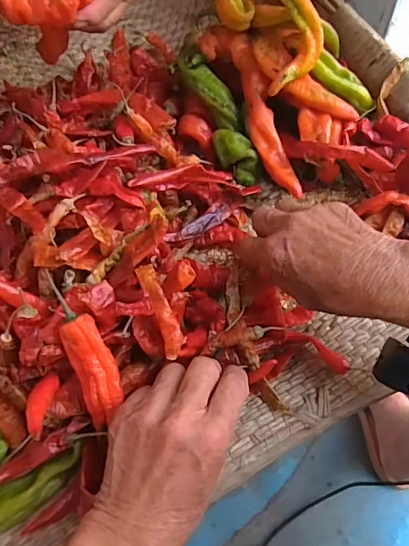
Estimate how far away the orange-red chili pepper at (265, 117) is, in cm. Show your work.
Edges: (238, 34), (289, 193)
Real size ≈ 15.5 cm
Size in the image = √((289 − 238)² + (193 − 34)²) = 167 px
Focal length ≈ 450 px
Depth = focal length × real size ÷ size in the image = 450 × 15.5 ÷ 167 = 41.8 cm
